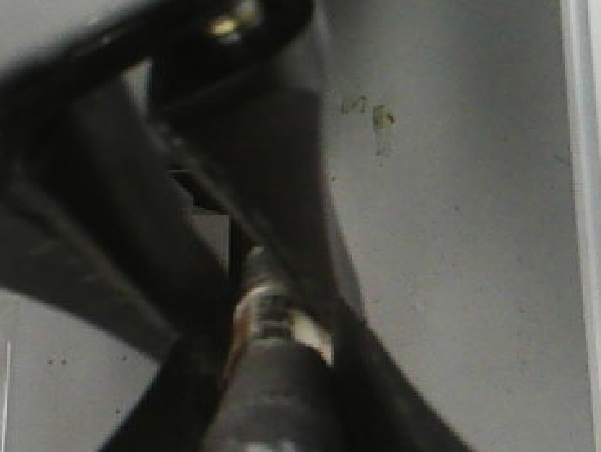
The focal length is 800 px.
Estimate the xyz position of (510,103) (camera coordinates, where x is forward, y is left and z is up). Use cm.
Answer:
(112.3, -28.9, 16.9)

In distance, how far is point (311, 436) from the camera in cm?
8.5

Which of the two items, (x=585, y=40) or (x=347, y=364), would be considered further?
(x=585, y=40)

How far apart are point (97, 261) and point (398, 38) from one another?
3.544ft

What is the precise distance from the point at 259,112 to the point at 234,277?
5.7 centimetres

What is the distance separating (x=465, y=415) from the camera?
1.08 meters

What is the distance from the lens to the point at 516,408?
107.8cm

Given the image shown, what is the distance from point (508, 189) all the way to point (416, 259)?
0.16 meters

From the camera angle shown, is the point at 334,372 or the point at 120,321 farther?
the point at 120,321

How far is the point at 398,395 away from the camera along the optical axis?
0.305 ft

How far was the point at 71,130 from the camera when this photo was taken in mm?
115

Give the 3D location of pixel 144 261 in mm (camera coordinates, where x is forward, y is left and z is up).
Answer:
(128, 25, -6)

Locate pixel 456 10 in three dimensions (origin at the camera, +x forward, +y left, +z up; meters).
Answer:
(1.147, -0.222, 0.307)

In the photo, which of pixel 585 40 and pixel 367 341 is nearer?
pixel 367 341

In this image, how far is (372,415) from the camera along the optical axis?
3.56 inches

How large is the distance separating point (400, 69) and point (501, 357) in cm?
41.7

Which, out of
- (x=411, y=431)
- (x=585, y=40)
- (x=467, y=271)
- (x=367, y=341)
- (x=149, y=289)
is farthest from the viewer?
(x=467, y=271)

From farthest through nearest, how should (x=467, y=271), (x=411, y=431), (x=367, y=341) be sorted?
1. (x=467, y=271)
2. (x=367, y=341)
3. (x=411, y=431)

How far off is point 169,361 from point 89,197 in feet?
0.09

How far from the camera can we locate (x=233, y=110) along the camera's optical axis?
0.342 ft

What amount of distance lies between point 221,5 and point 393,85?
1071mm

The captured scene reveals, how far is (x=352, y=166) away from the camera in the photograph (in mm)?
1141

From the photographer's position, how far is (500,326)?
3.579 feet
